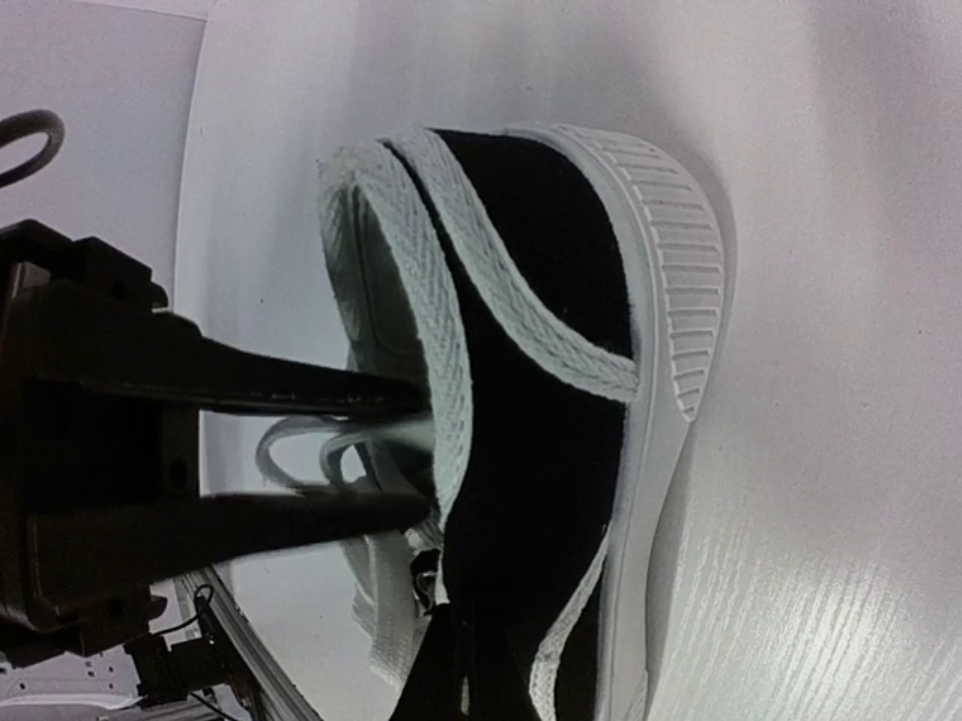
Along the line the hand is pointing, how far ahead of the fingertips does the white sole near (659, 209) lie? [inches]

1.8 inches

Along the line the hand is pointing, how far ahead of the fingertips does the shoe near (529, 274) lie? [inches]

0.9 inches

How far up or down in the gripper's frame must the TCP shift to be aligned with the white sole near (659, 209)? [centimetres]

Up 7.2 centimetres

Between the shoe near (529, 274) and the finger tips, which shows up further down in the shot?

The finger tips

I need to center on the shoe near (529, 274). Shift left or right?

Right

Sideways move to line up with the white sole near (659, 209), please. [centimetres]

Right 4.1 centimetres

